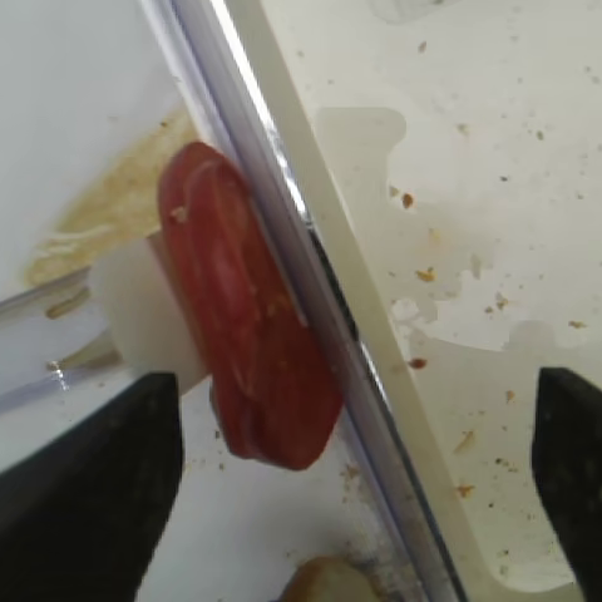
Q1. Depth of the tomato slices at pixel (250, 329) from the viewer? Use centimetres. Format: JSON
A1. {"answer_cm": 14.7}

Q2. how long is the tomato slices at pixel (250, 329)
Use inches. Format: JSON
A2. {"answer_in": 3.6}

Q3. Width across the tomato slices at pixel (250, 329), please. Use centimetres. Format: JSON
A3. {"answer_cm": 2.6}

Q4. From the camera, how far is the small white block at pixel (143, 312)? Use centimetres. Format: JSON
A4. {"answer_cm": 14.7}

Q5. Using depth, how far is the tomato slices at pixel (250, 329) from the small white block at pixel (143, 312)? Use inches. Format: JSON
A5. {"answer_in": 1.0}

